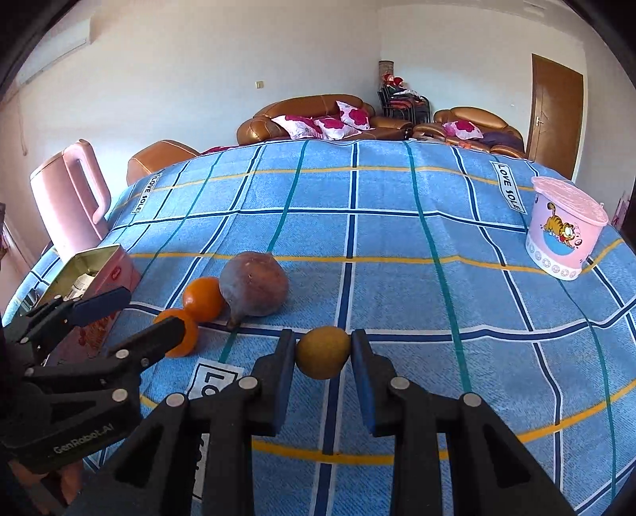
Operator: Compare the depth of the small bright orange fruit at <202, 298> and the small brownish fruit at <323, 350>; which is closer to the camera?
Robot: the small brownish fruit
Operator: How wide does the hand have to open to take the small brownish fruit at <323, 350> in cm?
Robot: 2.4 centimetres
Operator: How far is it from the small brownish fruit at <323, 350> over to the purple fruit at <253, 282> in cm?
Robot: 6.9 centimetres
